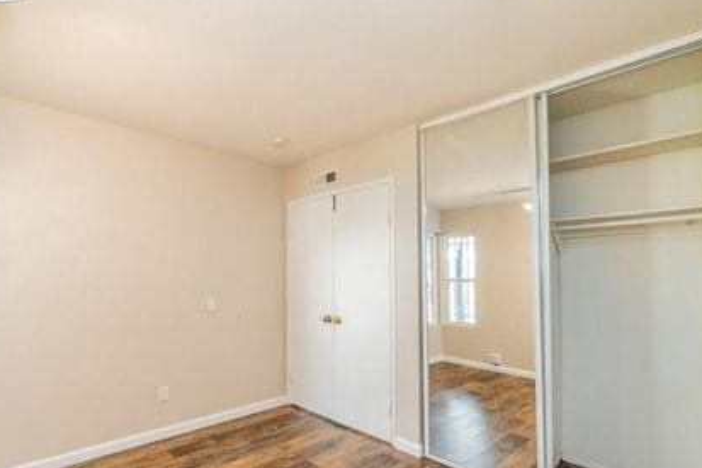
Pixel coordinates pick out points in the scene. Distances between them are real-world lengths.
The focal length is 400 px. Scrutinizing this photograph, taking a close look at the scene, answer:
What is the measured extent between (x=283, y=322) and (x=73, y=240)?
216 centimetres

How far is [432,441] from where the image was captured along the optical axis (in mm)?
3190

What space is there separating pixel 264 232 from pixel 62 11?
8.54 feet

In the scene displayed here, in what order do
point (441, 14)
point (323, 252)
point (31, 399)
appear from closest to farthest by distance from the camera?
point (441, 14), point (31, 399), point (323, 252)

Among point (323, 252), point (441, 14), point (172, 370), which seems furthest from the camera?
point (323, 252)

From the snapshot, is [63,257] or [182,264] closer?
[63,257]

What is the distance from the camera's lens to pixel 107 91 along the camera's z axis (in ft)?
8.25

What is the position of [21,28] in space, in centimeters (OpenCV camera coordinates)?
(-163, -100, 186)

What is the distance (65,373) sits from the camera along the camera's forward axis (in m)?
2.62

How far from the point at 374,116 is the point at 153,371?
2.73 m

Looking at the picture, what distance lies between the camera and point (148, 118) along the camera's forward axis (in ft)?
9.74

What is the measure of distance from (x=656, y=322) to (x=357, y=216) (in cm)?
221

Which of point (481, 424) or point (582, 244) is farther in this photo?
point (481, 424)

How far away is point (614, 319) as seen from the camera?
294 centimetres

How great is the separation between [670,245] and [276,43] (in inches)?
106

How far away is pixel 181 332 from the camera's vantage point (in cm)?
332

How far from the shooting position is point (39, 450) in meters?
2.46

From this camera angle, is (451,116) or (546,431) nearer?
(546,431)

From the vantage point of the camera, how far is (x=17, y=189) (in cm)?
252

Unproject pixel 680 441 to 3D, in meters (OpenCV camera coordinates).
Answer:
(2.00, 1.30, 2.67)

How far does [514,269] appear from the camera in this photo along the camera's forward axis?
16.1ft

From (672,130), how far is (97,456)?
14.7 feet

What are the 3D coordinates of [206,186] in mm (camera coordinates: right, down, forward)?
(-1377, -429, 3640)
